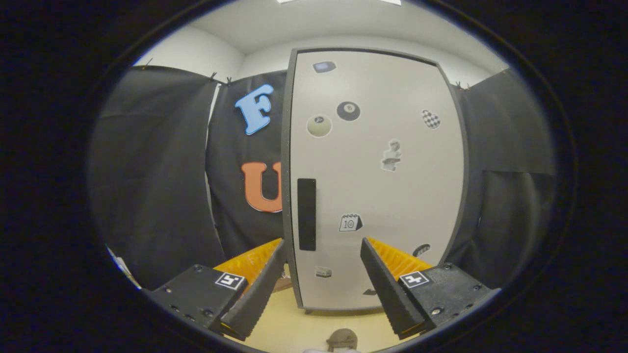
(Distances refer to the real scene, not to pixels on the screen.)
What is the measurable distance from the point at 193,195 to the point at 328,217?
852 millimetres

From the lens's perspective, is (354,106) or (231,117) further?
(231,117)

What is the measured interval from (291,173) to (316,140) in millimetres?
83

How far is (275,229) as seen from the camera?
2.529ft

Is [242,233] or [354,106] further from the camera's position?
[242,233]

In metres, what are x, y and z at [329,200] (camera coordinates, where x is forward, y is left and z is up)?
(0.283, -0.019, -0.046)

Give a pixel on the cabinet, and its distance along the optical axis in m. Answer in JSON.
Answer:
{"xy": [373, 181], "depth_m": 0.268}

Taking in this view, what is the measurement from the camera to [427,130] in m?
0.241

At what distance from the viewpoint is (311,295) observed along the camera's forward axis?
12.36 inches

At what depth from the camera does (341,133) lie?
27.0 centimetres

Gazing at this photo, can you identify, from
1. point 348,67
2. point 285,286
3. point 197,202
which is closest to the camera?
point 348,67

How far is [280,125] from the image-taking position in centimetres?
82.6

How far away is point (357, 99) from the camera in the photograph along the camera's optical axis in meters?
0.260

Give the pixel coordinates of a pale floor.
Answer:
[274,323]

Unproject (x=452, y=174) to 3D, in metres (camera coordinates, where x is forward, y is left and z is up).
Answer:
(0.238, -0.276, 0.009)

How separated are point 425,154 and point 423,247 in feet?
0.761

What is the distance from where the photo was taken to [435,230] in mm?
253

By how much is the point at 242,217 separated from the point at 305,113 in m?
0.769

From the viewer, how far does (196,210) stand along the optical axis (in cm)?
69.6

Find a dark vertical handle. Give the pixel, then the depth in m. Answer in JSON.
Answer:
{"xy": [306, 214], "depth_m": 0.290}
